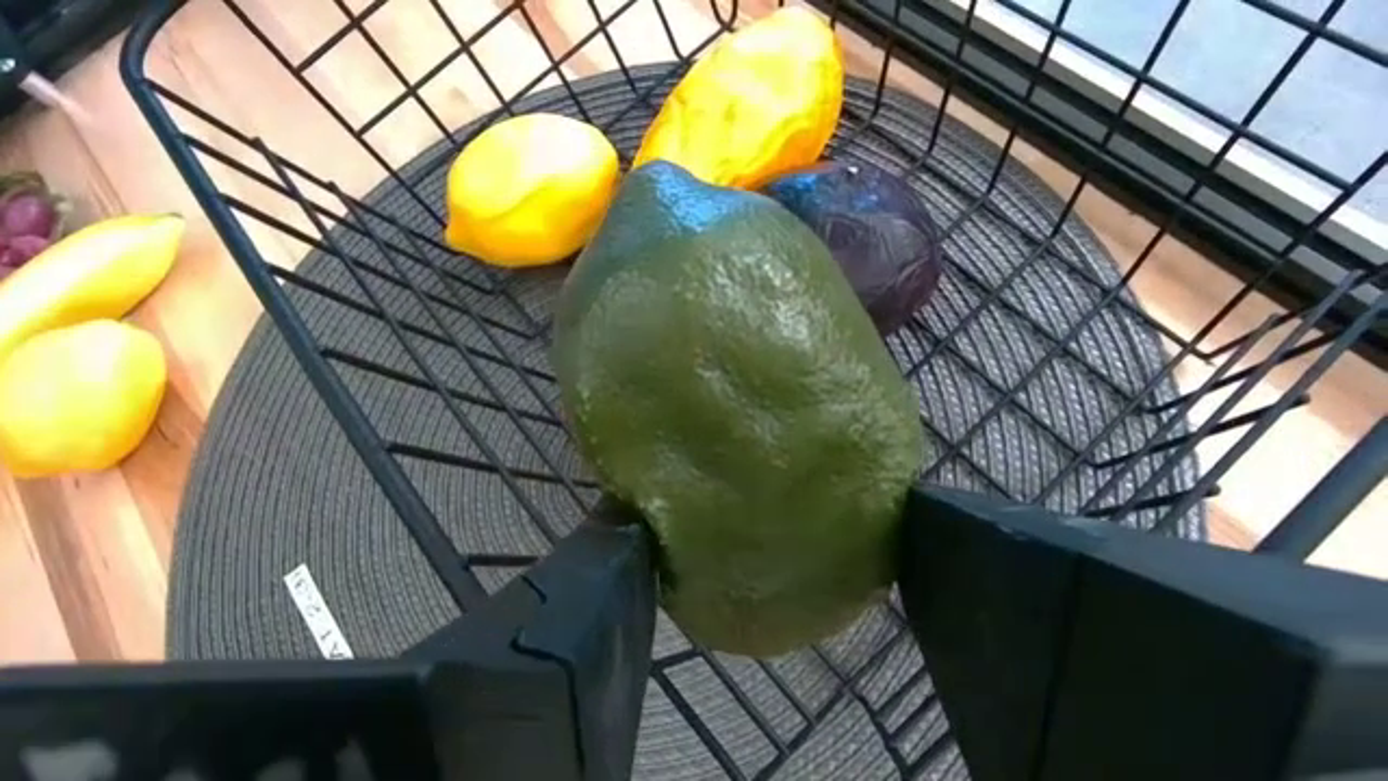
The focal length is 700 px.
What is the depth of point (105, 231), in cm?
31.5
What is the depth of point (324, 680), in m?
0.03
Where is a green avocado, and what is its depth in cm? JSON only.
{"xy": [738, 443], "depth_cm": 9.1}
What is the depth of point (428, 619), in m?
0.25
